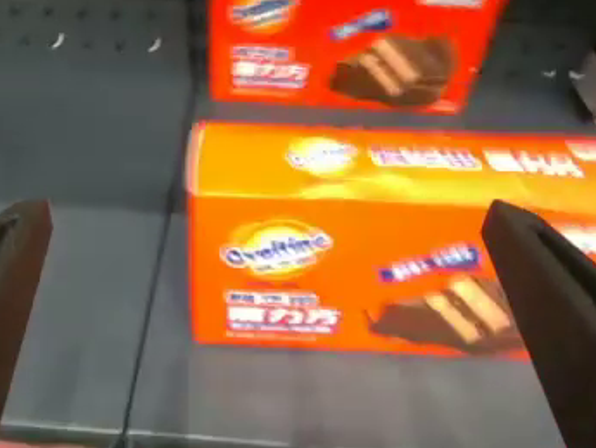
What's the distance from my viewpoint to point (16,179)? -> 332 mm
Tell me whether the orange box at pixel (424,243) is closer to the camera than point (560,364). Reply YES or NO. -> NO
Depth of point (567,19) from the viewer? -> 431 mm
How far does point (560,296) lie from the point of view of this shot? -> 100 mm
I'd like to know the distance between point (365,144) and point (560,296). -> 133 mm
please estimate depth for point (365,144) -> 224 mm
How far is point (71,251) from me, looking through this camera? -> 300 mm
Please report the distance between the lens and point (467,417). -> 261 mm
